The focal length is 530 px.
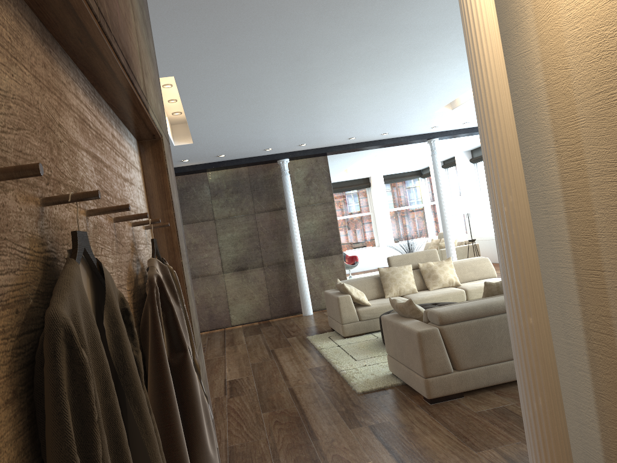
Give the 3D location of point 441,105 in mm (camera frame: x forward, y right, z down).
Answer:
(7730, 1931, -1817)

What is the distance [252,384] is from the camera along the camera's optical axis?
5.64 m

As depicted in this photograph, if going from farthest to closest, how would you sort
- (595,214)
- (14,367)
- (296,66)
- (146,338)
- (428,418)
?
1. (296,66)
2. (428,418)
3. (595,214)
4. (146,338)
5. (14,367)

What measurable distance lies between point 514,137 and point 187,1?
2.12 metres

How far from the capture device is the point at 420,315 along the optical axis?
4675mm

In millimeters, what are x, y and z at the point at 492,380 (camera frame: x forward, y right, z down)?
(4246, 1463, 1185)

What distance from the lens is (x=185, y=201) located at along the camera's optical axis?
9.81 metres

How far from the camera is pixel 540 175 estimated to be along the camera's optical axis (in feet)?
8.74

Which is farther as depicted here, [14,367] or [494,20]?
[494,20]

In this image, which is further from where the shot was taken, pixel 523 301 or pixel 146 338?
pixel 523 301

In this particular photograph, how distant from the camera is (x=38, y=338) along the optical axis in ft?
2.61

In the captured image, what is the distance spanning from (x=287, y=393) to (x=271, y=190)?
551 cm

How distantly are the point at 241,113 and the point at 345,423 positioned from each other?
3.75 m

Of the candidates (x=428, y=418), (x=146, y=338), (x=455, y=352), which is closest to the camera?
(x=146, y=338)

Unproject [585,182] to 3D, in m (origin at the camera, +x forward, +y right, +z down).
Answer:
(2.35, 1.22, -0.22)

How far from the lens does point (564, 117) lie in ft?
7.93

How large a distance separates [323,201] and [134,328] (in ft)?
30.0

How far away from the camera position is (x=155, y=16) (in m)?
3.41

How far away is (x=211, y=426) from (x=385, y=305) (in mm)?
5598

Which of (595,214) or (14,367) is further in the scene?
(595,214)

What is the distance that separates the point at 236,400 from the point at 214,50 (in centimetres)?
318

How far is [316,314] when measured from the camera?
32.1 feet

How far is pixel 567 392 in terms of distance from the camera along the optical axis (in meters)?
2.73
